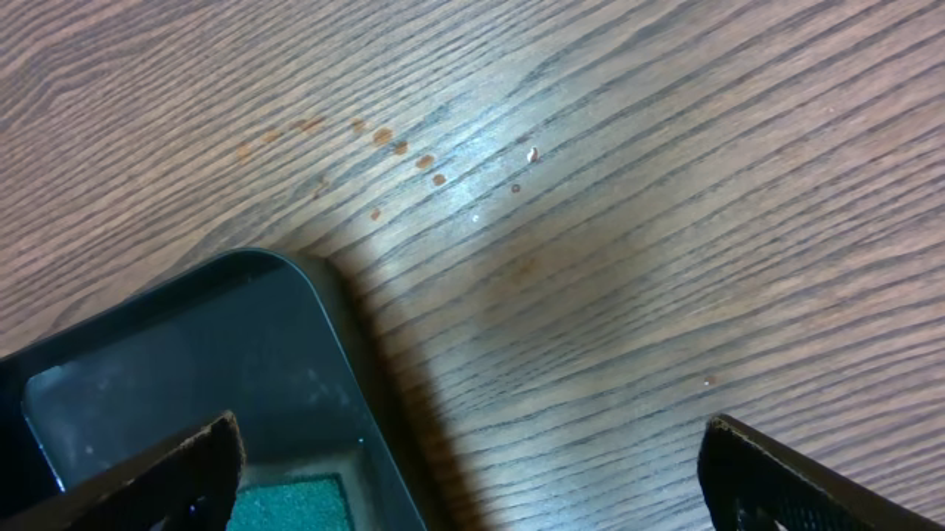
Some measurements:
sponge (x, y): x=297, y=506
